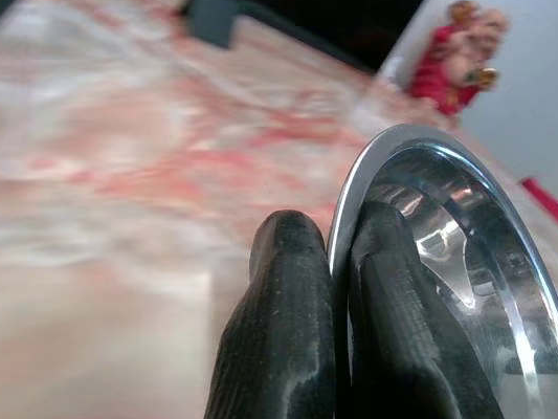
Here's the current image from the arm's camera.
How far away does the bowl located at <452, 263> sit from the point where this was shot? Round it. Reply in plain English.
The range from the camera to the bowl located at <452, 263> is 17 centimeters.
Which is farther from the spot the photo was taken from, the point at <53, 113> or the point at <385, 241>? Reply in plain English.
Of the point at <53, 113> and the point at <385, 241>, the more distant from the viewpoint is the point at <53, 113>.
Determine whether the point at <47, 403> is positioned at a distance of less than 8 centimeters from the camera.
No
Looking at this photo, what's the depth of the point at <216, 28>? Round it. Reply in plain English.
In this image, the depth of the point at <216, 28> is roughly 57 centimeters.
Taking 10 centimeters as the threshold, is the point at <63, 205> beyond it from the camera?
Yes
Which is closest to the camera between the point at <187, 221> and the point at <374, 175>? Reply in plain English.
Weighing the point at <187, 221> against the point at <374, 175> for camera distance, the nearer is the point at <374, 175>.
How far from the point at <216, 28> is the bowl located at <452, 263>? Round it. Reply in plain English.
The actual distance between the bowl located at <452, 263> and the point at <216, 28> is close to 50 centimeters.
